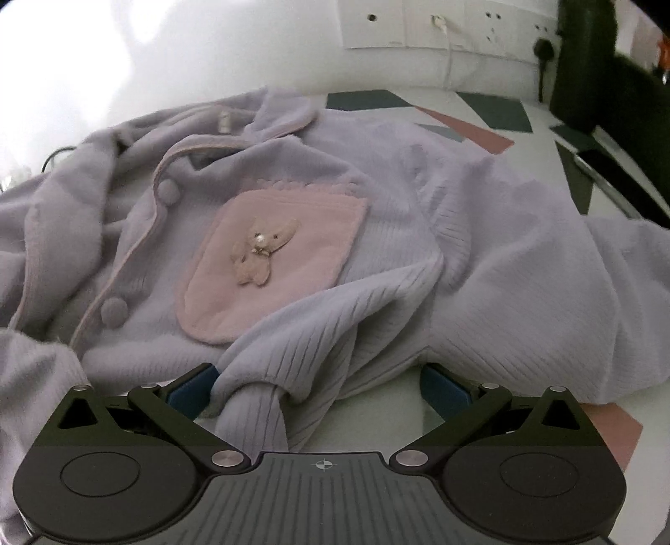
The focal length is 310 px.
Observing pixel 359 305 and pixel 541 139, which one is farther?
pixel 541 139

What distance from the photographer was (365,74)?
1.218ft

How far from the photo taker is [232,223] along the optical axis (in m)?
0.20

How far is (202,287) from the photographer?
0.578ft

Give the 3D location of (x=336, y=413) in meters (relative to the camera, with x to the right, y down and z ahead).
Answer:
(0.006, 0.063, 0.145)

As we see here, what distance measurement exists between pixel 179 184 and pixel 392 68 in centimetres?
34.8

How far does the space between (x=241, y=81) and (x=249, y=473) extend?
0.48 m

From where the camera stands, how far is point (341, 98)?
14.51 inches

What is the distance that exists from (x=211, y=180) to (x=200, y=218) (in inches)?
1.22

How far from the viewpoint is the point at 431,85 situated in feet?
1.23

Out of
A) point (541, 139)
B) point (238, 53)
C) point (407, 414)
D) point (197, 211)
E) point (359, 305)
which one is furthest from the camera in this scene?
point (238, 53)

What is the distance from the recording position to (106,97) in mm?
357

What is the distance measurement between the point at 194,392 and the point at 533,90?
1.898 feet

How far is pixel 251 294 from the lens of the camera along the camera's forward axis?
0.17 metres

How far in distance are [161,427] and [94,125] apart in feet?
1.96

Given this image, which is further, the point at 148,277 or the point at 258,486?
the point at 148,277

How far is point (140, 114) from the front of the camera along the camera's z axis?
1.300ft

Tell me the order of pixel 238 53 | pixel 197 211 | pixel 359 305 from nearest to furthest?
pixel 359 305, pixel 197 211, pixel 238 53

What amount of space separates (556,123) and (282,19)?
0.41 meters

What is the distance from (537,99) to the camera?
35.2cm

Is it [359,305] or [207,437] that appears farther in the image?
[359,305]

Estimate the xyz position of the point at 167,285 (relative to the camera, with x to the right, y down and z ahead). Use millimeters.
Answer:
(-99, -1, 181)

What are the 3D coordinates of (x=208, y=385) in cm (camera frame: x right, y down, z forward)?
(-4.2, 3.7, 10.5)
